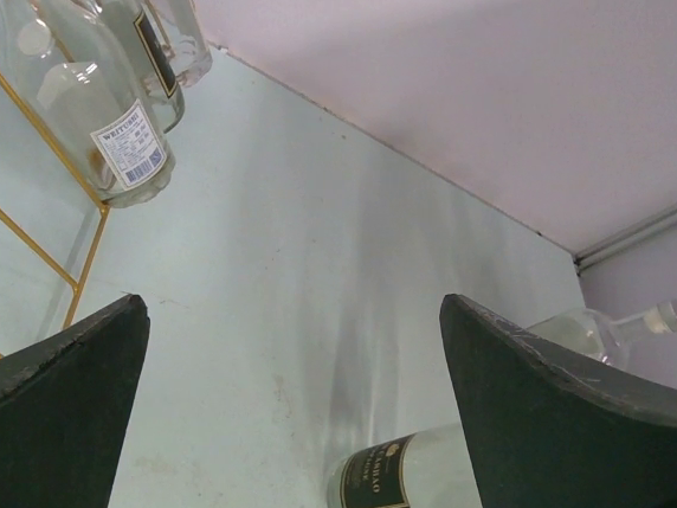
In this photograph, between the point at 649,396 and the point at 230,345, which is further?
the point at 230,345

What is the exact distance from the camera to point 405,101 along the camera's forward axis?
30.56 inches

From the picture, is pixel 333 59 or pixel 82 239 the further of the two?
pixel 333 59

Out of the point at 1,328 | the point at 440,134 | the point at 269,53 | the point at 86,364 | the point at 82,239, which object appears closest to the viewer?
the point at 86,364

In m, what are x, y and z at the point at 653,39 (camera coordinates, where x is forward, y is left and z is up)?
(0.691, -0.411, 0.281)

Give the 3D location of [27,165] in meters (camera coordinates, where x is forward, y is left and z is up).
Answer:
(0.446, 0.288, 0.082)

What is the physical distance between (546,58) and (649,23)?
122 mm

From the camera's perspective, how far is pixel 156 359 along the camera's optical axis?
43.6cm

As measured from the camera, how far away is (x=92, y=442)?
107 mm

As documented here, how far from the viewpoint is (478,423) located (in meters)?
0.123

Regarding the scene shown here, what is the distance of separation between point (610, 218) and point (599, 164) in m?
0.153

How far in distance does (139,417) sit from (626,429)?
0.407 meters

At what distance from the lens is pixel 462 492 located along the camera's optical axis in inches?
14.64

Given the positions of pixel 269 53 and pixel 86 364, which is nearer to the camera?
pixel 86 364

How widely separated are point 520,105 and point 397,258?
30.8 centimetres

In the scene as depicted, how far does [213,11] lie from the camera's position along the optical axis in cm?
66.7

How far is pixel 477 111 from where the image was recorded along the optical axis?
2.592 feet

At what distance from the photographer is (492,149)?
85.0cm

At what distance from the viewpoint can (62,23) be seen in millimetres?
345

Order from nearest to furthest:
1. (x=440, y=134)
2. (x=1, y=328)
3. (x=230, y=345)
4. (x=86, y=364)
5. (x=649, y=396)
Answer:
(x=649, y=396), (x=86, y=364), (x=1, y=328), (x=230, y=345), (x=440, y=134)

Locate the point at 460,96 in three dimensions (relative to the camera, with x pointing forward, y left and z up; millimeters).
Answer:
(767, -180, 234)

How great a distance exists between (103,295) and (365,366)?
28.9 cm

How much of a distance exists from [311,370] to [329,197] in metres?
0.246
